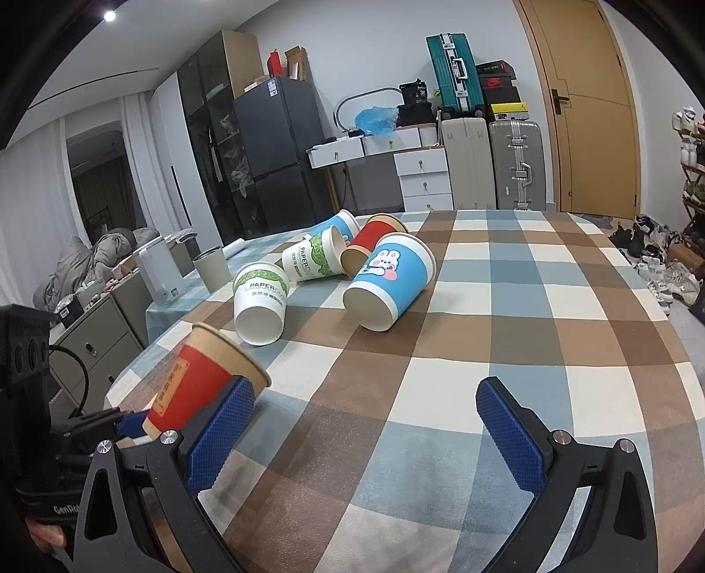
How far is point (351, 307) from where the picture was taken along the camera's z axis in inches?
10.68

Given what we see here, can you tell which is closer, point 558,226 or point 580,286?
point 580,286

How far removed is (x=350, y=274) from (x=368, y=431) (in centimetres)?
24.4

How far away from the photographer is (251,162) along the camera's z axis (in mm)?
2219

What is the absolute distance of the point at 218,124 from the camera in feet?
7.588

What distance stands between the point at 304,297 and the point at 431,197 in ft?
5.607

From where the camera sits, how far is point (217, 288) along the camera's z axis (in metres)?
0.642

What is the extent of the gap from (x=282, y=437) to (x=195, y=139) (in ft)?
12.704

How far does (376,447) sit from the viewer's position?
6.44 inches

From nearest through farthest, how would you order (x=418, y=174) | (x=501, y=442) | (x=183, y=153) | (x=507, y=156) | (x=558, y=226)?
(x=501, y=442)
(x=558, y=226)
(x=507, y=156)
(x=418, y=174)
(x=183, y=153)

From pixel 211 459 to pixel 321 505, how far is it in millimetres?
101

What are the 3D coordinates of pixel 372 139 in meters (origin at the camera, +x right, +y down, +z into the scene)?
(0.060, -1.202, 1.712)

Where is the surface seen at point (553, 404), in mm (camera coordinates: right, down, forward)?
(136, 72, 150)

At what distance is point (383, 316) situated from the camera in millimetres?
255

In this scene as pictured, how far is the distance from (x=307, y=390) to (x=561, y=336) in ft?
0.777

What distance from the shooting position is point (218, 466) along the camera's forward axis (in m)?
0.069

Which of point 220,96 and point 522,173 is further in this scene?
point 220,96

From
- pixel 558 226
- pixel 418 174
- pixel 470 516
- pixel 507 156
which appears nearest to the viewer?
pixel 470 516

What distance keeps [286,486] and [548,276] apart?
14.12 inches

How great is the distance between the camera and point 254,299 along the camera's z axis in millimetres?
275

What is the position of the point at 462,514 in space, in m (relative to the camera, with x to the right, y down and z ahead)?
(0.055, 0.117, 0.110)

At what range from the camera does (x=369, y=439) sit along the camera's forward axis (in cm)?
17.0
